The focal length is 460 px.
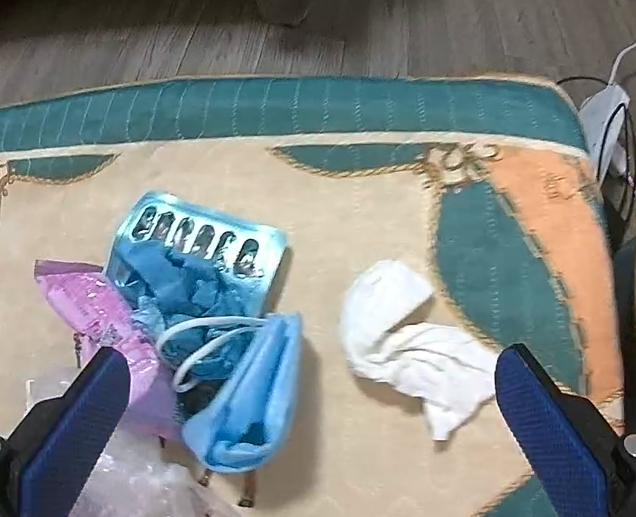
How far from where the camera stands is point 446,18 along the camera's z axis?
2.046ft

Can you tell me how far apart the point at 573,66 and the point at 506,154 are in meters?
0.496

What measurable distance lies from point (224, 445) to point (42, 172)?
22.9cm

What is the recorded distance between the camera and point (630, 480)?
0.058 metres

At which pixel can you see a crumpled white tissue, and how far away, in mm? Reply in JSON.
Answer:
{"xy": [415, 351], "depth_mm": 216}

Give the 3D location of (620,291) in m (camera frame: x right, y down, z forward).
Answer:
(0.189, 0.023, 0.240)

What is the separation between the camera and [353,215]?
9.95 inches

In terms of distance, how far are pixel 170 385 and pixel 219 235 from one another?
0.087m

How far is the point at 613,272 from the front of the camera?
0.769 feet

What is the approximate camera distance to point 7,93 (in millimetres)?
626

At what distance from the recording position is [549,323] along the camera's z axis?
22.1 centimetres

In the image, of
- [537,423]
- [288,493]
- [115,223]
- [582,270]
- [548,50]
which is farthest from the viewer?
[548,50]

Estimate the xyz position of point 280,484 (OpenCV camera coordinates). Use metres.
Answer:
(-0.018, 0.115, 0.210)

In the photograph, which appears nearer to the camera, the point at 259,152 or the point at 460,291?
the point at 460,291

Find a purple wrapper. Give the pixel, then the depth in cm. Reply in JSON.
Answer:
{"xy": [97, 314], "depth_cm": 21.1}

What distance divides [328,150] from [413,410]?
153mm

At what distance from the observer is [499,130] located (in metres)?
0.259

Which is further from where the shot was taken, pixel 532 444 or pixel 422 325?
pixel 422 325

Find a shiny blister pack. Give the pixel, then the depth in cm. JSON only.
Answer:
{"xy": [200, 237], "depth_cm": 24.5}

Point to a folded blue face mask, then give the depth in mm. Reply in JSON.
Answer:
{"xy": [256, 396], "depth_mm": 187}

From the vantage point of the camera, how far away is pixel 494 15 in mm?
626

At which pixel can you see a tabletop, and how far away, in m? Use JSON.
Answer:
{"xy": [503, 277], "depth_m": 0.233}
